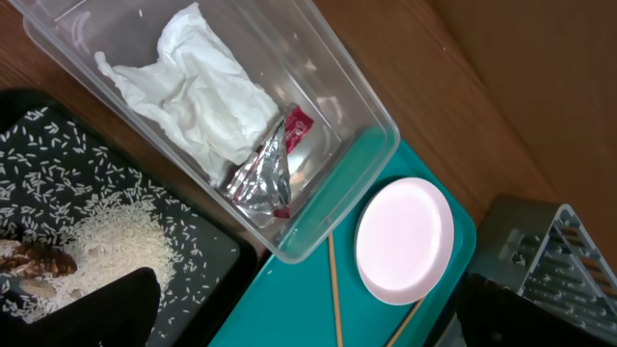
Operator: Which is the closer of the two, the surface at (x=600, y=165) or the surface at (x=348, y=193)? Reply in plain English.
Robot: In the depth comparison of the surface at (x=600, y=165) and the surface at (x=348, y=193), the closer one is the surface at (x=348, y=193).
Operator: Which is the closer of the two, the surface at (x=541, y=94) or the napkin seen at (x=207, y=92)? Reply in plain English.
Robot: In the depth comparison of the surface at (x=541, y=94) and the napkin seen at (x=207, y=92), the closer one is the napkin seen at (x=207, y=92).
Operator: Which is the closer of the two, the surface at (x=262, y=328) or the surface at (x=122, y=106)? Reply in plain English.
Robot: In the depth comparison of the surface at (x=262, y=328) and the surface at (x=122, y=106), the closer one is the surface at (x=122, y=106).
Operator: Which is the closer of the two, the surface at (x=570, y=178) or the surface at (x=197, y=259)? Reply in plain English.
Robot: In the depth comparison of the surface at (x=570, y=178) and the surface at (x=197, y=259), the closer one is the surface at (x=197, y=259).
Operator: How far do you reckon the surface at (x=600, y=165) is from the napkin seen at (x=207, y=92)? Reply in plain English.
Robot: The surface at (x=600, y=165) and the napkin seen at (x=207, y=92) are 0.644 m apart.
